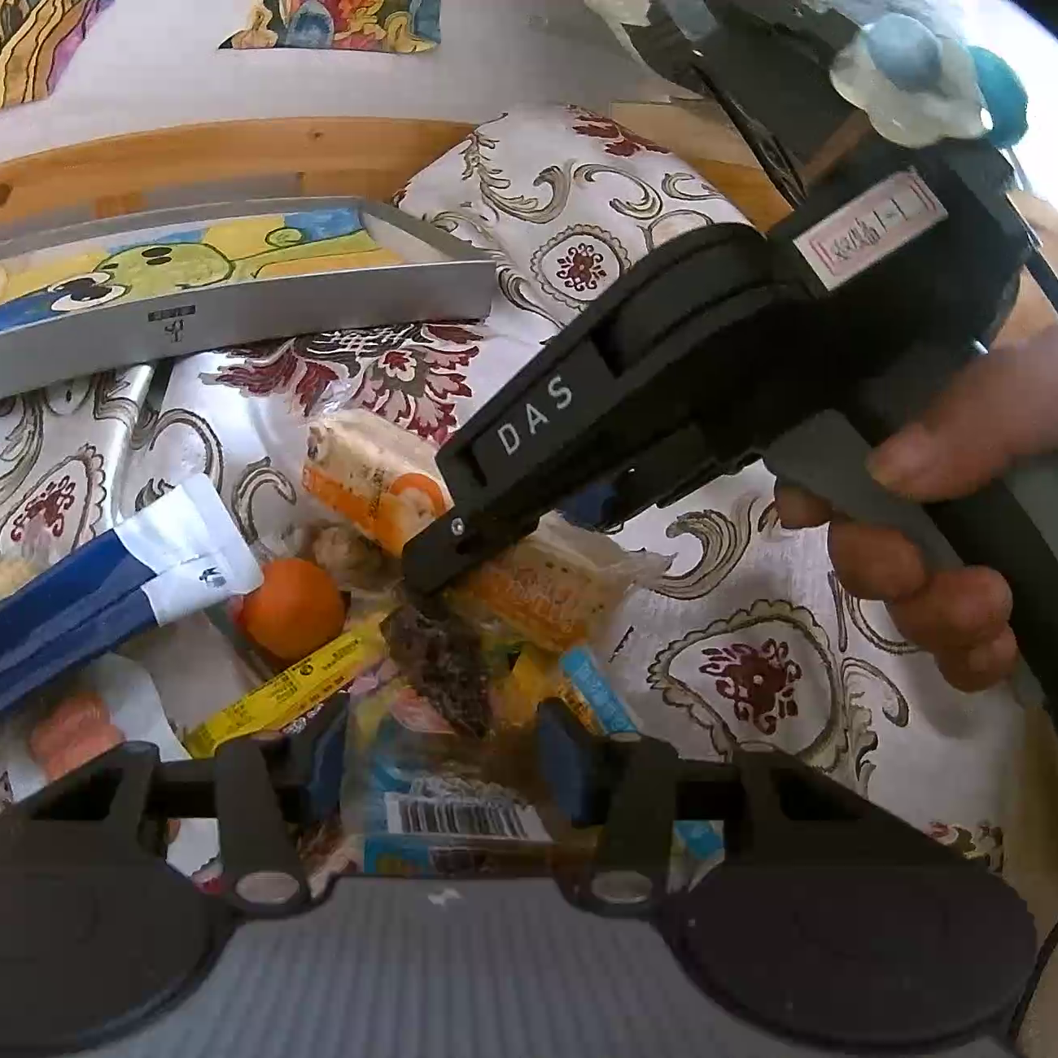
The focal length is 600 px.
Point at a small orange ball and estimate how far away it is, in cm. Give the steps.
Position in the image: (294, 611)
Edge pixels: (267, 650), (323, 570)
Apparent size = √((323 − 267)² + (650 − 570)²) = 98 px
Actual size ≈ 3.4 cm
Distance = focal length × actual size / apparent size = 600 × 3.4 / 98 = 20.8 cm
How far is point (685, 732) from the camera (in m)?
0.16
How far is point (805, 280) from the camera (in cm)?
8.5
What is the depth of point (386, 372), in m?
0.28
